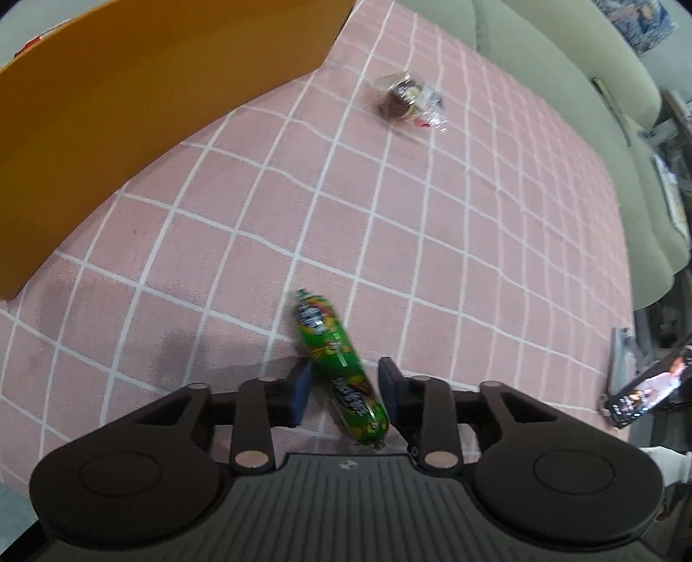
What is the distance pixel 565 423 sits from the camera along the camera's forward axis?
6.4 cm

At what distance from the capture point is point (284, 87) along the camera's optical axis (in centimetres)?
19.3

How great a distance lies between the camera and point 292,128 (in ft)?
0.618

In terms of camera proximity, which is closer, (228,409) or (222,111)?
(228,409)

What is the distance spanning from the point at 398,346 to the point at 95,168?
183mm

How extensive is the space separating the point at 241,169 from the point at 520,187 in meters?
0.257

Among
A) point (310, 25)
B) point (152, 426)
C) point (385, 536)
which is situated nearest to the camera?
point (385, 536)

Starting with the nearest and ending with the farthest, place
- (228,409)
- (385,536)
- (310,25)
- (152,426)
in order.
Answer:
1. (385,536)
2. (152,426)
3. (228,409)
4. (310,25)

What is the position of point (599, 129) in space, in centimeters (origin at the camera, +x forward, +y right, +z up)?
(51.4, 59.1, 37.9)

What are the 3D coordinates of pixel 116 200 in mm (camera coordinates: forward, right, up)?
(135, -125, 48)

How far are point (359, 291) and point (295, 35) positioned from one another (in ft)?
0.524

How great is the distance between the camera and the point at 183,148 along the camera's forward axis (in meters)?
0.157

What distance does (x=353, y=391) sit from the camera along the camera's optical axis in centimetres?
14.1

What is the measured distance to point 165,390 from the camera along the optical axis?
0.128 metres

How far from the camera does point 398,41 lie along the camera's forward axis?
10.48 inches

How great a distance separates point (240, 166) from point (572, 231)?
348mm

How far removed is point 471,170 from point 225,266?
0.212m

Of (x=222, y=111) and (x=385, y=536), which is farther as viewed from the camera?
(x=222, y=111)

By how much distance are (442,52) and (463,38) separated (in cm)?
15.4

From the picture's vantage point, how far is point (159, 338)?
132 millimetres

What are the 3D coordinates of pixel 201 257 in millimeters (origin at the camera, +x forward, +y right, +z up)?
(149, -74, 17)

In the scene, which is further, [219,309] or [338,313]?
[338,313]

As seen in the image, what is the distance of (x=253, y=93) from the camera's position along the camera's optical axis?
6.74 inches
